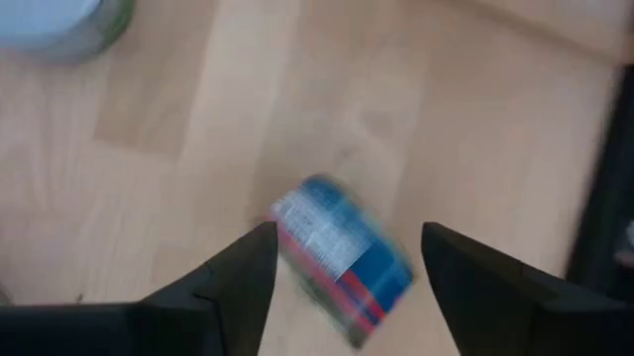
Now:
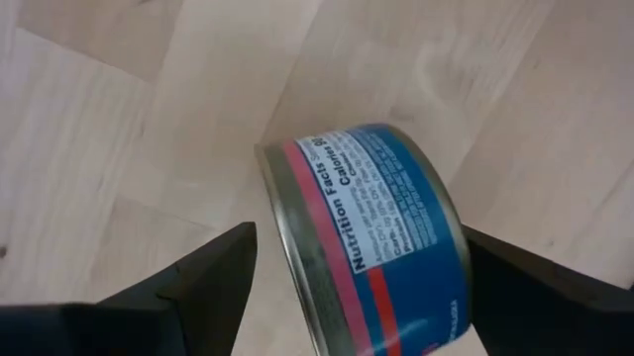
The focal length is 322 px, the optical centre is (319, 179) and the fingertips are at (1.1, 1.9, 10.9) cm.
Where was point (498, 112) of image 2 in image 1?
[417, 139]
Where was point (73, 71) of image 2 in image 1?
[126, 161]
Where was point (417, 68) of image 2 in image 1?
[350, 122]
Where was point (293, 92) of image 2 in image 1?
[267, 154]
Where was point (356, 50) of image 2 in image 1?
[305, 120]
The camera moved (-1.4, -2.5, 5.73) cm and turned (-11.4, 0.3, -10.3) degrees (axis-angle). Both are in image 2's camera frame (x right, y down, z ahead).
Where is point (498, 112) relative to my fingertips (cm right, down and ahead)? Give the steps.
In image 1: (417, 139)
Lens distortion: small
Corrected for the turn = (417, 139) rotated by (11.4, -0.3, 10.3) degrees = (431, 91)
Disparity in x = 431 - 498 = -67 px
Pixels from centre = 431 - 319 = 112 px
Depth = (focal length · move right - pixels from centre · move ahead) / disparity = (322 · (-1.4) - 112 · 5.73) / (-67) = (-450.8 - 641.76) / (-67) = -1092.56 / (-67) = 16.3 cm
Right of the camera ≈ 9.2 cm
Down from the camera ≈ -3.5 cm
From the fingertips = (right, down, depth) - fingertips = (9.2, -3.5, 16.3) - (1.1, 1.9, 10.9) = (8.1, -5.4, 5.4) cm
If I closed now, would that point be between the fingertips? no
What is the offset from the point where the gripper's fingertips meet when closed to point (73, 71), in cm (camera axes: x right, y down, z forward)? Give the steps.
In image 1: (126, 161)
Lens distortion: small
Corrected for the turn = (126, 161) rotated by (11.4, -0.3, 10.3) degrees = (128, 59)
Disparity in x = 128 - 73 = 55 px
Pixels from centre = 128 - 319 = -191 px
Depth = (focal length · move right - pixels from centre · move ahead) / disparity = (322 · (-1.4) - (-191) · 5.73) / 55 = (-450.8 - (-1094.43)) / 55 = 643.63 / 55 = 11.7 cm
Right of the camera ≈ -9.1 cm
Down from the camera ≈ -4.0 cm
From the fingertips = (right, down, depth) - fingertips = (-9.1, -4.0, 11.7) - (1.1, 1.9, 10.9) = (-10.2, -5.9, 0.8) cm
If I closed now, would that point be between the fingertips? no
